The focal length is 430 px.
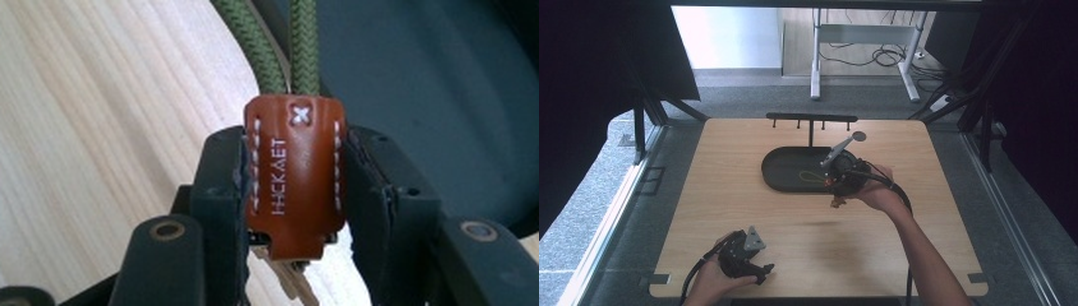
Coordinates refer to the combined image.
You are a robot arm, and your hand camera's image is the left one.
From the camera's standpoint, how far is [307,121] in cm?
9.9

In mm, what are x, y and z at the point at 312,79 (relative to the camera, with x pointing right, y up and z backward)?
(11, 19, -107)

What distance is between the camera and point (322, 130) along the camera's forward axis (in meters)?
0.10

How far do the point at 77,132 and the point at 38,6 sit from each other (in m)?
0.08

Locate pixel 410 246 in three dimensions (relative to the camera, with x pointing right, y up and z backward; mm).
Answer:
(25, -17, -78)

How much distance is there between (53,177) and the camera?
0.23 m

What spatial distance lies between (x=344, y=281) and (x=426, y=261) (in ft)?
0.57

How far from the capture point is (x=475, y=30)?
28.5 centimetres

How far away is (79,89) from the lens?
0.24 meters

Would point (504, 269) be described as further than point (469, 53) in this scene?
No

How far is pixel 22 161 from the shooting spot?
22.7cm

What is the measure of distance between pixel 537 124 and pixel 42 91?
12.10 inches

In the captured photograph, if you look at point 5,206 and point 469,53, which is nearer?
point 5,206

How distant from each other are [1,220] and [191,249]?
20.2 cm

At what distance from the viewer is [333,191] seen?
3.98 inches

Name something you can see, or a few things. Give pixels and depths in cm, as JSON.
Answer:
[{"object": "brown leather key fob", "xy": [293, 177], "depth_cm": 9.8}]

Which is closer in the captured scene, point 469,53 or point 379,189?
point 379,189

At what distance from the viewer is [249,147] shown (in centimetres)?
10.0
